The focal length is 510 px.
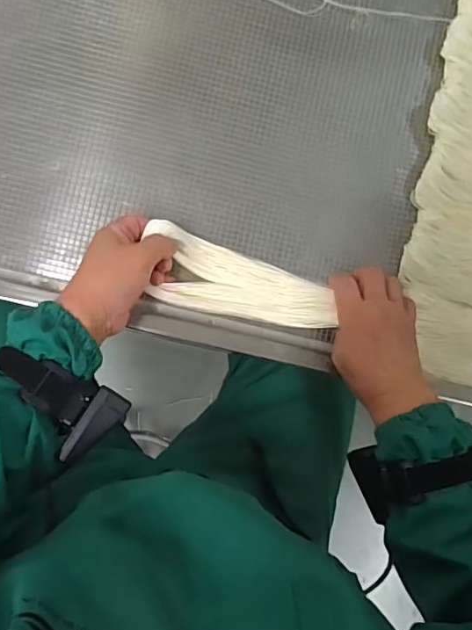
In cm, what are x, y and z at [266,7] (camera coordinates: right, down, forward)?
(3.1, -33.4, 57.9)

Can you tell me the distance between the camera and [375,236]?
1.882 ft

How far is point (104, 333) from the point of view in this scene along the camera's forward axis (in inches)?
16.87

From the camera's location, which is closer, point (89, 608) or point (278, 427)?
point (89, 608)

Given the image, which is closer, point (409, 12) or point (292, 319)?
point (292, 319)

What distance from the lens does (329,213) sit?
56.9 cm

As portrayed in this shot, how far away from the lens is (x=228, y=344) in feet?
1.755

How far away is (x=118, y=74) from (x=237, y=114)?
135mm

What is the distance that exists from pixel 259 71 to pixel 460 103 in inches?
8.64

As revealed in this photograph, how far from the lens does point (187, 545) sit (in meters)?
0.321

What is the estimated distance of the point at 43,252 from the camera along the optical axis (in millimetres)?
530

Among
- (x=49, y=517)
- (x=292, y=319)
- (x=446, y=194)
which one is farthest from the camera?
(x=446, y=194)

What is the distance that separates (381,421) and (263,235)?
22.9 centimetres

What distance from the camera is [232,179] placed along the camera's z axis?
0.563 metres

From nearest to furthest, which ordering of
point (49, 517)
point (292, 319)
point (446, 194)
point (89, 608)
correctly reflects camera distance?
1. point (89, 608)
2. point (49, 517)
3. point (292, 319)
4. point (446, 194)

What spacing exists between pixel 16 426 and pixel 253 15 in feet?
1.627

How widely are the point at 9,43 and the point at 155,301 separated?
0.318m

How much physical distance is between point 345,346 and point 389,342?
4.0cm

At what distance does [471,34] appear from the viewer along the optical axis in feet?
1.956

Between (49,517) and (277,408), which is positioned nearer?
(49,517)

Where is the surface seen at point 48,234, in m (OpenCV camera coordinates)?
(-0.201, -0.083, 0.533)

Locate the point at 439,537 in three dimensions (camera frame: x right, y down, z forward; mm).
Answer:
(159, 178, 402)

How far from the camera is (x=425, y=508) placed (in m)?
0.419
